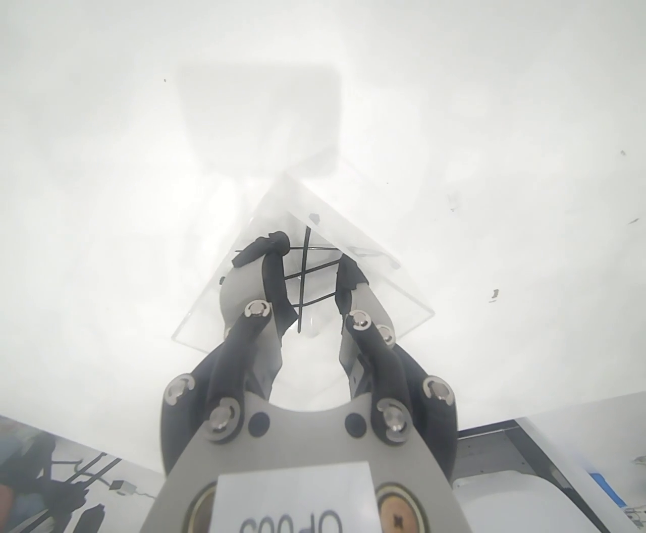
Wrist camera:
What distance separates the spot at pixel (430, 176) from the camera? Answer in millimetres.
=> The camera is 115 mm from the spot at pixel (430, 176).
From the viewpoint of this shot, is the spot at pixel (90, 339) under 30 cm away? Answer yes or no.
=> yes
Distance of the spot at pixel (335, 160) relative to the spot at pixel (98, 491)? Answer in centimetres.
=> Approximately 411.0 cm.
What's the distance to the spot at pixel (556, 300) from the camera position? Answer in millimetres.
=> I'd estimate 158 mm.
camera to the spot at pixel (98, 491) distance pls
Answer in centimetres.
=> 242.6 cm from the camera.
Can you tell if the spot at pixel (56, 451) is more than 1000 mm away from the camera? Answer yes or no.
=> yes
